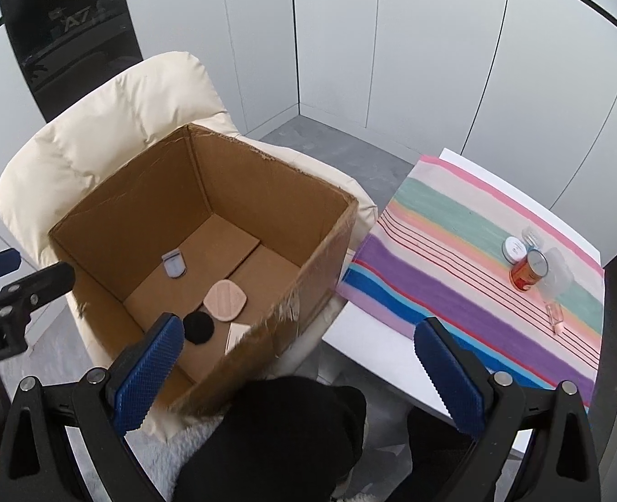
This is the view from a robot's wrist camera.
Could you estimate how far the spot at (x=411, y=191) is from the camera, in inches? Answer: Around 20.6 in.
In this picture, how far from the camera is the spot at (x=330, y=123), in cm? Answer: Around 138.0 cm.
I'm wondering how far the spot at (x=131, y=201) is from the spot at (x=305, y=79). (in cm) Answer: Around 122.9 cm.
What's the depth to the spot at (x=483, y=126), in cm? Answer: Around 84.6 cm.
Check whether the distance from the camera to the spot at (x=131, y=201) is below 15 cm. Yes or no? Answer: No.
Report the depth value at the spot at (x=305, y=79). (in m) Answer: Around 1.248 m.
